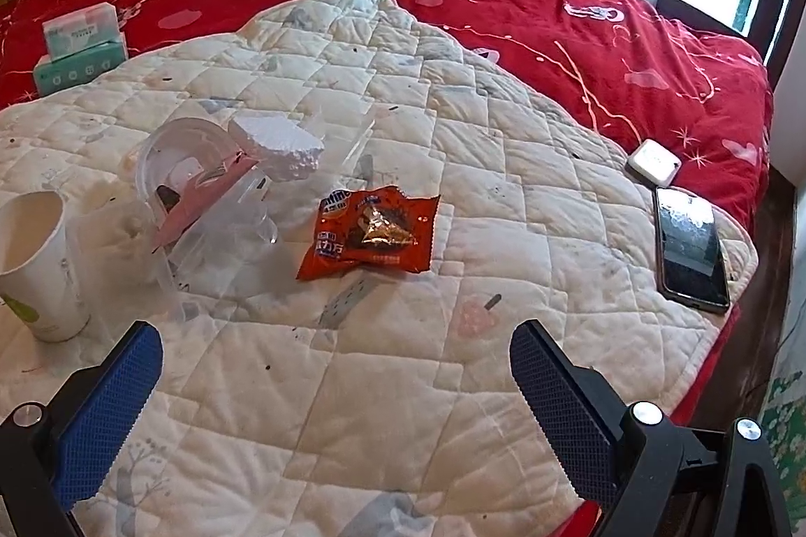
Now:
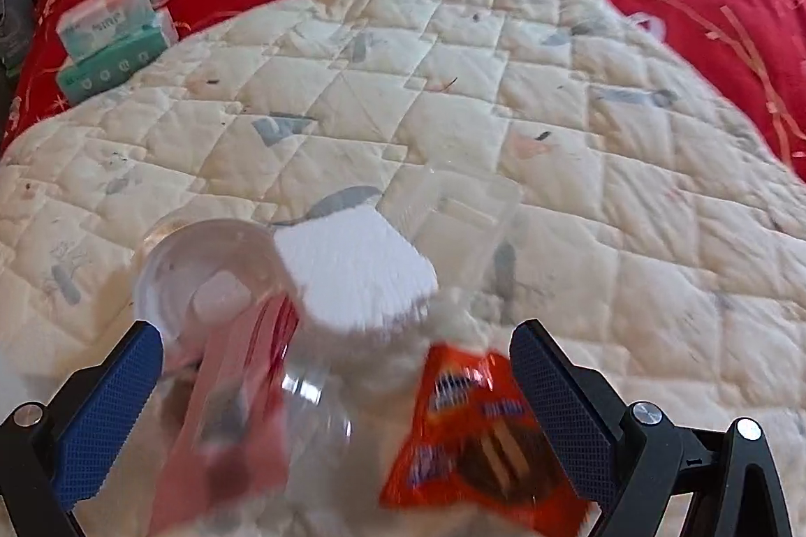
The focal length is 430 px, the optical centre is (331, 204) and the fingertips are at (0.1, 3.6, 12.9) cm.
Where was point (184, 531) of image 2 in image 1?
[154, 322]
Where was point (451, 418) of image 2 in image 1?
[338, 216]
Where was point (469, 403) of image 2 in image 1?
[347, 205]
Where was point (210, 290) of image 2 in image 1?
[182, 168]
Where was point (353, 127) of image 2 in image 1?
[269, 103]
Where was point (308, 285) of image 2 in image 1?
[255, 134]
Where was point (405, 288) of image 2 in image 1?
[308, 144]
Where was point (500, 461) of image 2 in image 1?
[371, 231]
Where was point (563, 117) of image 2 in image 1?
[409, 101]
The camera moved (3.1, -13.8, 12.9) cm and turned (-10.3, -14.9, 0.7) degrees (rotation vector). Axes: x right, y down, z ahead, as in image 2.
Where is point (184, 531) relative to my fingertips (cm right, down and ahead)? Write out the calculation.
Same point in image 1: (154, 322)
Lens distortion: too large to triangulate
Depth ≈ 16.7 cm
Right of the camera ≈ -7.7 cm
Down from the camera ≈ 17.1 cm
Offset = (right, down, depth) − fingertips = (-7.7, 17.1, 16.7) − (0.1, 3.6, 12.9) = (-7.8, 13.5, 3.8) cm
Would closing now pinch that exact spot? no
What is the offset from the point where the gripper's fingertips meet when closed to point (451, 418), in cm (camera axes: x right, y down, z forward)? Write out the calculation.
Same point in image 1: (338, 216)
Lens distortion: too large to triangulate
Depth ≈ 16.2 cm
Right of the camera ≈ 5.1 cm
Down from the camera ≈ 9.1 cm
Offset = (right, down, depth) − fingertips = (5.1, 9.1, 16.2) − (0.1, 3.6, 12.9) = (5.0, 5.5, 3.3) cm
Would closing now pinch that exact spot? no
